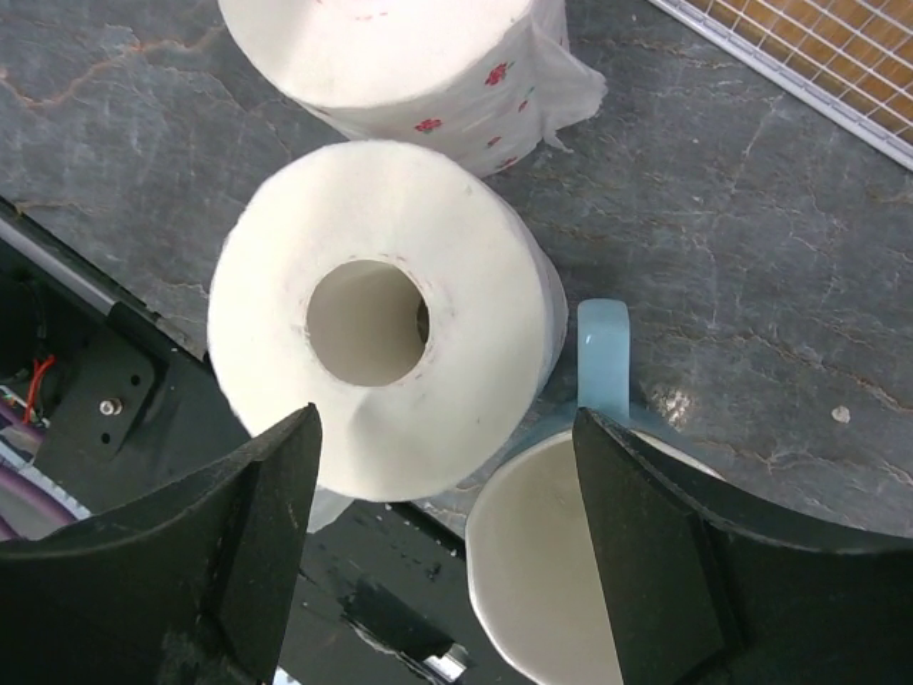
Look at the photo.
Query: In gripper-forward terms, how far away is the white paper towel roll at pixel (471, 79) from the tips in meters?
Result: 0.084 m
Query: Tell me if the tool tip is pointed at the white paper towel roll at pixel (471, 79) with no more than 0.03 m of miss. (yes/no)
Result: No
